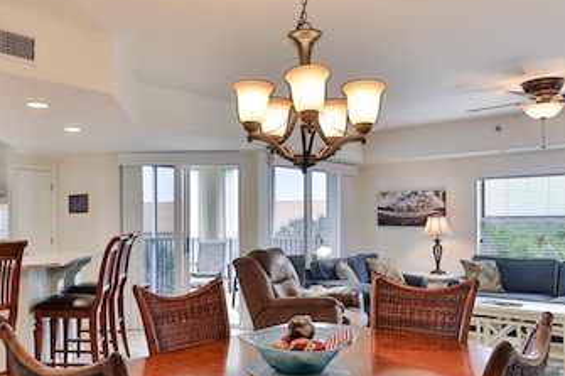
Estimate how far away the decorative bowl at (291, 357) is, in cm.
164.8
